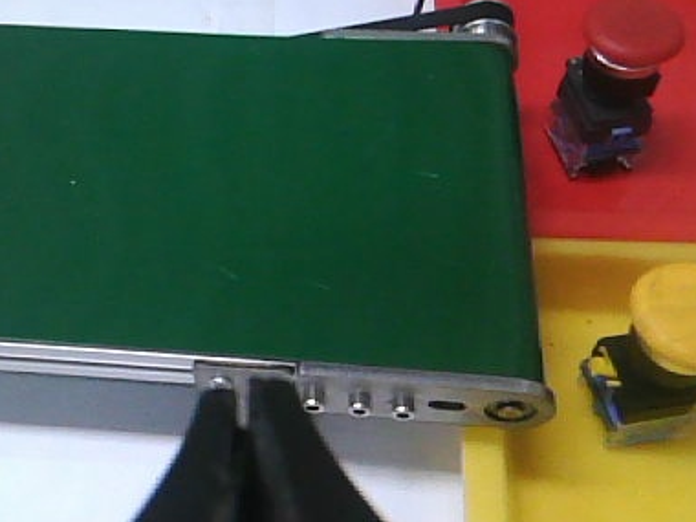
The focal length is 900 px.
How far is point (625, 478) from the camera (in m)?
0.33
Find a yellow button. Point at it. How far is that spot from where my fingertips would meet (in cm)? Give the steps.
Where the fingertips would meet: pixel (262, 456), depth ~ 11.7 cm
Yellow button: pixel (695, 321), depth ~ 28.0 cm
Ahead = object depth - fingertip depth = 28.0 - 11.7 = 16.3 cm
Right of the fingertips ~ 13.7 cm
Down from the fingertips ~ 0.3 cm
Distance = sqrt(ahead**2 + right**2 + down**2) = sqrt(16.3**2 + 13.7**2 + 0.3**2) = 21.3 cm
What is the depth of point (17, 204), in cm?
33.1
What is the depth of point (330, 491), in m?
0.09
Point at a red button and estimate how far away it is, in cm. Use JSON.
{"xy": [634, 30], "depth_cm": 35.5}
